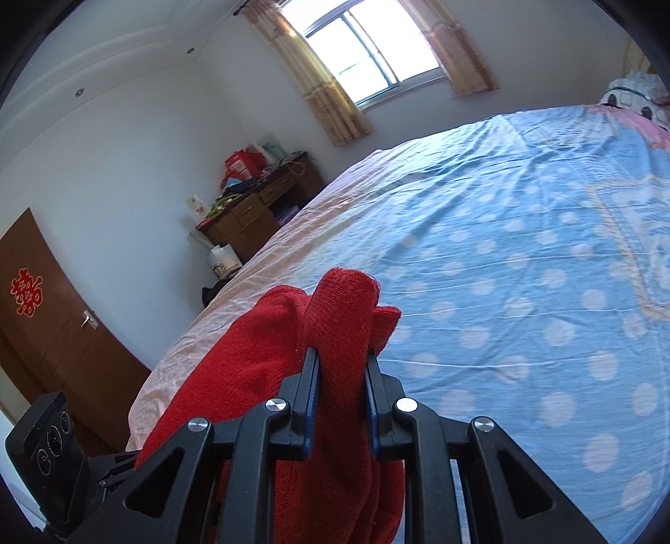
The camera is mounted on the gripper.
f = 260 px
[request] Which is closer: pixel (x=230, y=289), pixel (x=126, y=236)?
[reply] pixel (x=230, y=289)
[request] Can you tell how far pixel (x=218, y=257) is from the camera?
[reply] around 203.7 cm
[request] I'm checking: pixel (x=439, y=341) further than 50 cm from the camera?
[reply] no
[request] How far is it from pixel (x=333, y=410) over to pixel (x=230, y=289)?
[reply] around 61.3 cm
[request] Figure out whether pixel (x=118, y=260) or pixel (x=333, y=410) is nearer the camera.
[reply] pixel (x=333, y=410)
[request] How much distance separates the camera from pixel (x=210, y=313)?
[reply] around 62.9 cm
